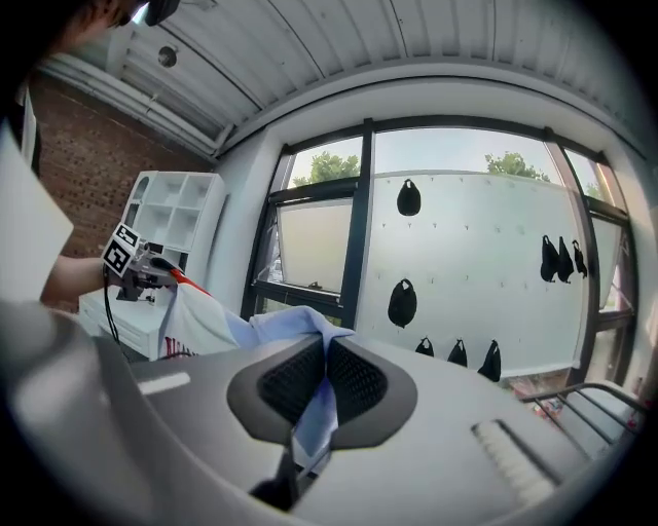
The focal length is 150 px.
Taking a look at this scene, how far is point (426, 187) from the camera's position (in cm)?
85.8

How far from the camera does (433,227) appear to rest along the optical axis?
0.805 meters

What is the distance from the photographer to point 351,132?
1168 mm

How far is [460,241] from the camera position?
0.722m

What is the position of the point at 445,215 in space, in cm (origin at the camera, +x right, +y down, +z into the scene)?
(69.3, -24.9, 78.1)

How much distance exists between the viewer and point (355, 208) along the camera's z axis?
3.102ft

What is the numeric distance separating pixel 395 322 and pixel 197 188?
6.149 feet

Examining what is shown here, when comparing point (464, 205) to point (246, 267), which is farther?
point (246, 267)

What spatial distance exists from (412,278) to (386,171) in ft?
2.532

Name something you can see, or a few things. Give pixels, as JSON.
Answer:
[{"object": "pale blue sleeve", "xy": [315, 406]}, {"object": "shirt", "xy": [205, 323]}]

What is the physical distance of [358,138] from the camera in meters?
1.166

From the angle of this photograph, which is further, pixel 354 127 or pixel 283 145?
pixel 283 145

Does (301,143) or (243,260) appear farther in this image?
(301,143)

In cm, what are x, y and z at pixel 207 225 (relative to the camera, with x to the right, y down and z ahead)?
(-97.8, -25.4, 105.2)

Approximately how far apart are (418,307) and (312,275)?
2.478 feet

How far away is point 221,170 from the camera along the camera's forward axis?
1576mm

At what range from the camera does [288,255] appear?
4.372ft

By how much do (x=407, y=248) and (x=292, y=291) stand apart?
79.5cm
